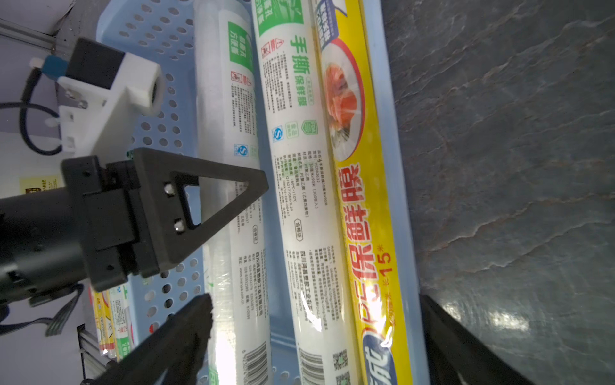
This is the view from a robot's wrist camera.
Only counting the approach direction, the light blue basket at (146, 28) is forward of the fingertip plane by 0.185 m.
To line up with the light blue basket, the gripper must shift left.
The gripper's remaining advance to be level with the white plastic wrap at (233, 252) is 0.052 m.
Taken left-right from the claw, the white plastic wrap at (233, 252) is located 0.052 m to the left.
